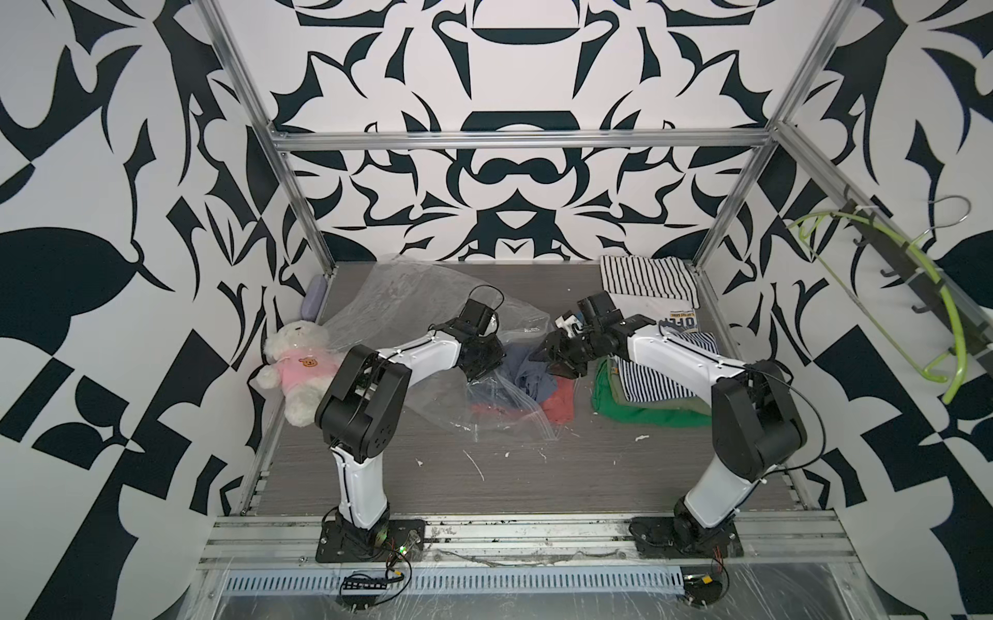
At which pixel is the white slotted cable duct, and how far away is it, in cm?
(416, 580), 71.4 cm
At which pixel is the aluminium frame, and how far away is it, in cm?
(696, 565), 74.1 cm
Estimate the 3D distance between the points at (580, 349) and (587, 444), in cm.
24.3
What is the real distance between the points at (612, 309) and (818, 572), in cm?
61.6
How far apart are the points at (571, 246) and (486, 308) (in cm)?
52.9
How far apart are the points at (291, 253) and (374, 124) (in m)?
0.420
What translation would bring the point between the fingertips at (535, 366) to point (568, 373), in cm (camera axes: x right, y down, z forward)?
6.3, 0.6, -5.7
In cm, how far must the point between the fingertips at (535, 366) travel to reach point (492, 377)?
10.5
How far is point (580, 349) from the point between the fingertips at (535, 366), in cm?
13.2
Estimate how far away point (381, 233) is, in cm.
117.6
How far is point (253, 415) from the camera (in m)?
0.905
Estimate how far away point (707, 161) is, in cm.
100.7
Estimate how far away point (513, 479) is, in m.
0.829
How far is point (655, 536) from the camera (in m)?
0.748
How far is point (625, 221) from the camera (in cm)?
117.3
